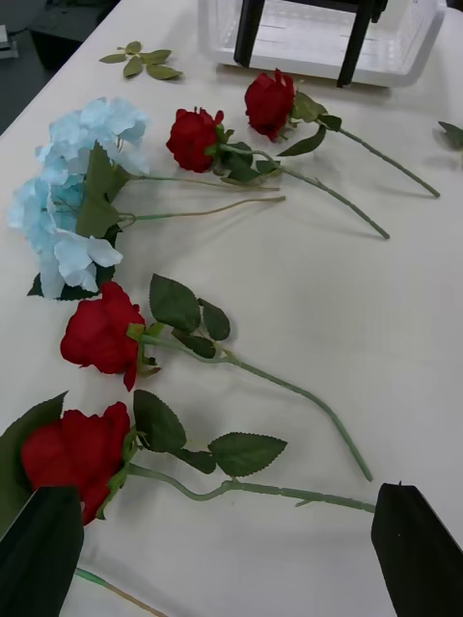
Estimate depth: pixel <63, 16>. Reply in plain English.
About 1.938 meters.
Compared with pixel <380, 153>, is pixel <448, 82> closer to the camera? (yes/no)
no
Work out which of pixel <117, 445> and pixel <385, 396> is closer to the camera. Reply in plain English.
Pixel <117, 445>, I think.
please estimate depth for pixel <176, 375>
Reply in plain English.
0.361 meters, roughly.
